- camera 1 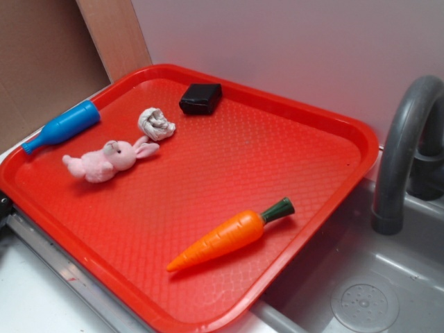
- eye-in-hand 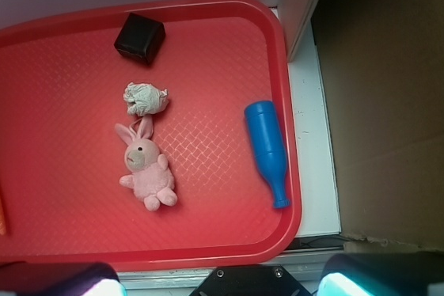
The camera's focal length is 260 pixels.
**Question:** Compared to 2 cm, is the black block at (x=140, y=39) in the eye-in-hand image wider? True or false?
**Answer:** true

